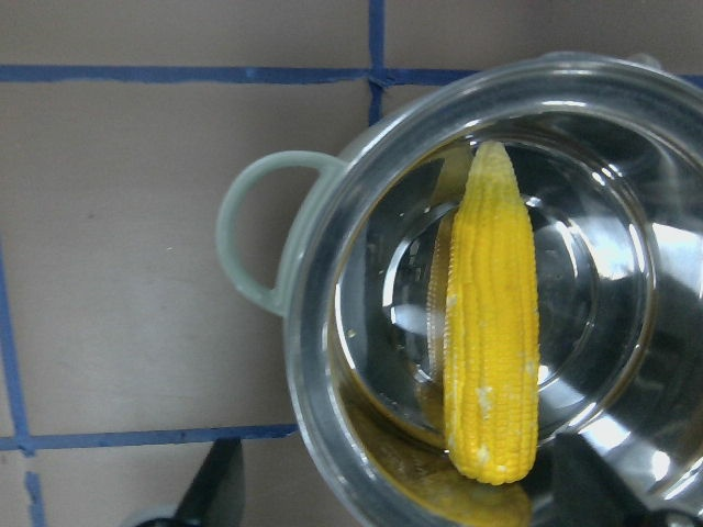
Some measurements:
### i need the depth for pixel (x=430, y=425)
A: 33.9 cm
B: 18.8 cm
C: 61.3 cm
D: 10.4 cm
A

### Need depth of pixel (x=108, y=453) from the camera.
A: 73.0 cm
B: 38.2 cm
B

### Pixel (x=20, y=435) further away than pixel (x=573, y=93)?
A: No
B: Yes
B

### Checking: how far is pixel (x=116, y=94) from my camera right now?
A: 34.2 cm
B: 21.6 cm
A

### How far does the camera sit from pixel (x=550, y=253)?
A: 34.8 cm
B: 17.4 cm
A

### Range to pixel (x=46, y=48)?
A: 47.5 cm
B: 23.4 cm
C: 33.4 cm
C

